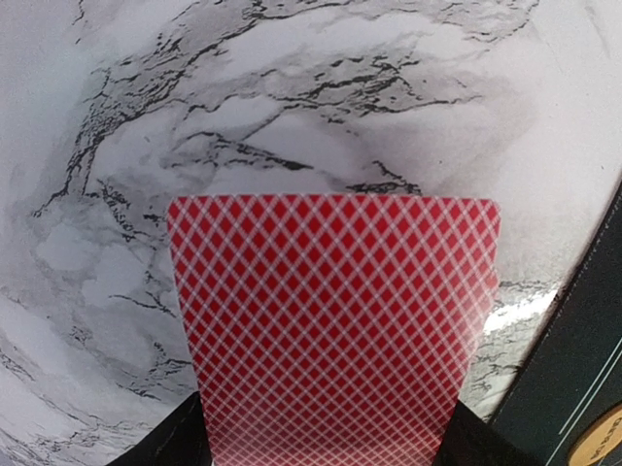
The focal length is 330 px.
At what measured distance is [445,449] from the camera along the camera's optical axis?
0.249 feet

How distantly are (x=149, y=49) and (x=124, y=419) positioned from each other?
0.128 metres

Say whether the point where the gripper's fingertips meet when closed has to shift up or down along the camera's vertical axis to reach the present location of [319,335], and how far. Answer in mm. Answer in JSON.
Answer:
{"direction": "up", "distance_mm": 34}

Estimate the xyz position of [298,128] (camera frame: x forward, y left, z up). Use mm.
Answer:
(68, 4, 24)

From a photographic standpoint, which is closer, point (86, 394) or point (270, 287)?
point (270, 287)

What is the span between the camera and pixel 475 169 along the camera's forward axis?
70 millimetres

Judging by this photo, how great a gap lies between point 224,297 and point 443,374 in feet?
0.171

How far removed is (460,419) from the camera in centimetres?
7.0

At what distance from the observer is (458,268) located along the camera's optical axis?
0.198ft

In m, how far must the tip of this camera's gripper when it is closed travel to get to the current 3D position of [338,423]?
0.022

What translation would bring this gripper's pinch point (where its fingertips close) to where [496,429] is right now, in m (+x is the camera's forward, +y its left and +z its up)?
(0.004, -0.067, -0.019)

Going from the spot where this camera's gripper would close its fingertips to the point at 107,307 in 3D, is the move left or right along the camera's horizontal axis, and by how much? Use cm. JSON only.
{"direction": "left", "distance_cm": 6.4}

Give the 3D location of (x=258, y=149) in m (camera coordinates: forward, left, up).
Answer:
(0.070, 0.013, 0.020)

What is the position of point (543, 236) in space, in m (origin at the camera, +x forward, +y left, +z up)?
(0.075, -0.062, 0.001)

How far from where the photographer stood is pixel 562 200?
2.83 inches

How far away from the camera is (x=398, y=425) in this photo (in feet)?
0.241

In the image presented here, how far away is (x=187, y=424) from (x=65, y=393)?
0.077 meters

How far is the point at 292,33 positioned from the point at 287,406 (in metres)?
0.085

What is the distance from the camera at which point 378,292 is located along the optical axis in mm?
62

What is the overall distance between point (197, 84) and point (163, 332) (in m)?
0.067

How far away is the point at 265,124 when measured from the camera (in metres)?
0.068

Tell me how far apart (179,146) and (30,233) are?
6.2 centimetres

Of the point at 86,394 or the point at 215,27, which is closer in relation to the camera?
the point at 215,27

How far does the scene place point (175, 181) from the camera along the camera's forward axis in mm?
72

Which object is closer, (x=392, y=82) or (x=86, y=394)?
(x=392, y=82)
